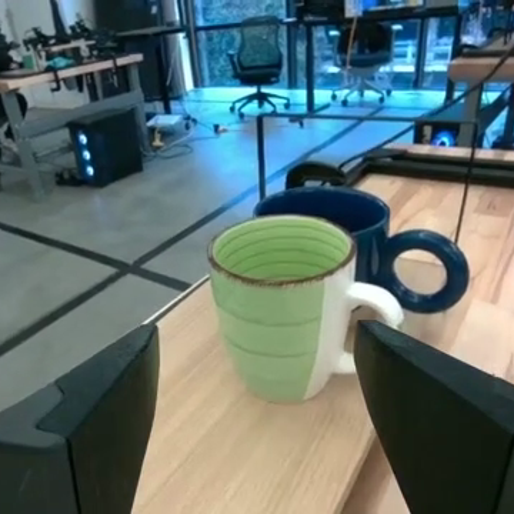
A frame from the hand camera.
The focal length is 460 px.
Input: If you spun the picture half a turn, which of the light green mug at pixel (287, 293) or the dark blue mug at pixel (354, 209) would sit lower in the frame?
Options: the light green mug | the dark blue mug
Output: the dark blue mug
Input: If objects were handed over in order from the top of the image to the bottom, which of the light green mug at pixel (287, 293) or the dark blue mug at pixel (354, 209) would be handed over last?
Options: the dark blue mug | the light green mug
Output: the light green mug
